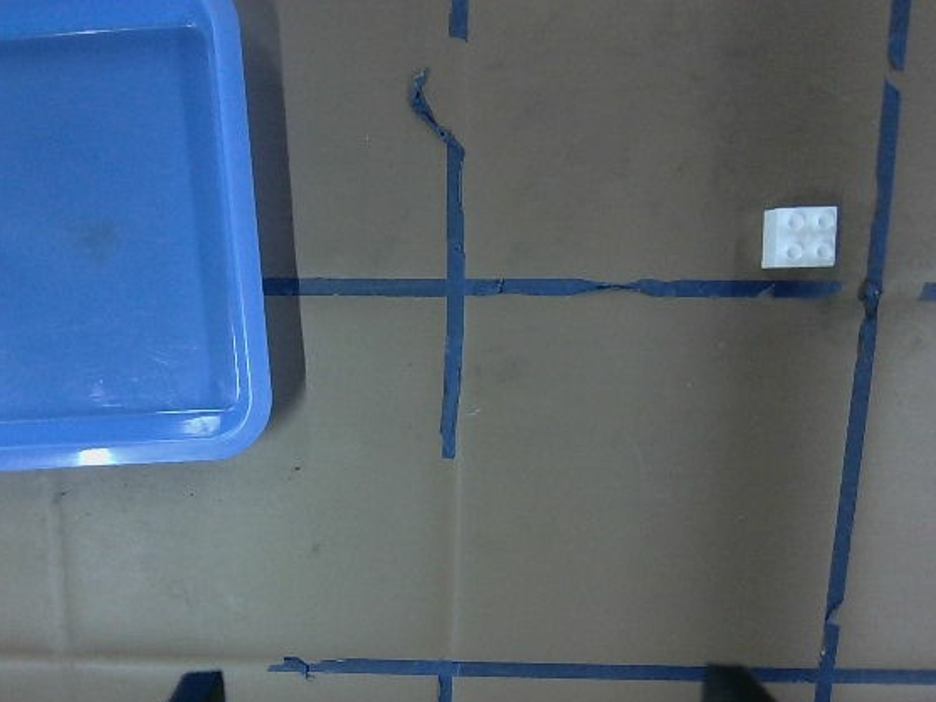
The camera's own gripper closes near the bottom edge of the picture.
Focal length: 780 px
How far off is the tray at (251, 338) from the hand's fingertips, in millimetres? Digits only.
302
